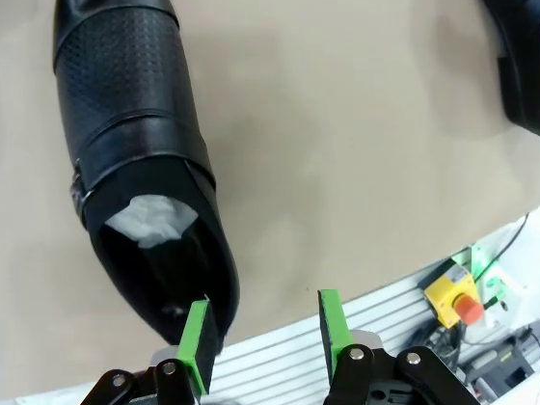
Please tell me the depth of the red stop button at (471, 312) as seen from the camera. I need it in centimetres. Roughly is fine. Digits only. 44
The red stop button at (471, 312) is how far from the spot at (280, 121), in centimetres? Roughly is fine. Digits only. 41
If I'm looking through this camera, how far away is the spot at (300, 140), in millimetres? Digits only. 258
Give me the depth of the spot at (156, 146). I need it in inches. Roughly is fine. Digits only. 6
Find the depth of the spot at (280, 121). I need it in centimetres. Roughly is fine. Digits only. 25
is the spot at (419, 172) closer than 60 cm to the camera yes
